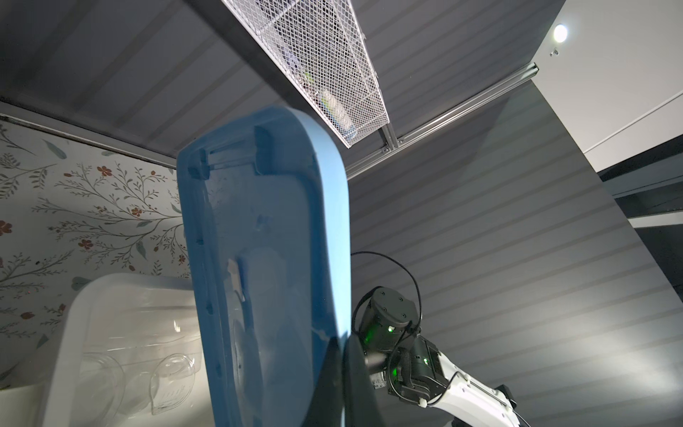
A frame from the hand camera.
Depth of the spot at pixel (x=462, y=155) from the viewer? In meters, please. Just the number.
0.838
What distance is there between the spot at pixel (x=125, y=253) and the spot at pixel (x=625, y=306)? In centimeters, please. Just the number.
115.8
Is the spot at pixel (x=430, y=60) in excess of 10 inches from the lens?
Yes.
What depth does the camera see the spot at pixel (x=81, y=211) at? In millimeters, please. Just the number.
353
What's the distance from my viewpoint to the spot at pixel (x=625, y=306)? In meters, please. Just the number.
0.647
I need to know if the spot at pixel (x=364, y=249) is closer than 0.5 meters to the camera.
No.
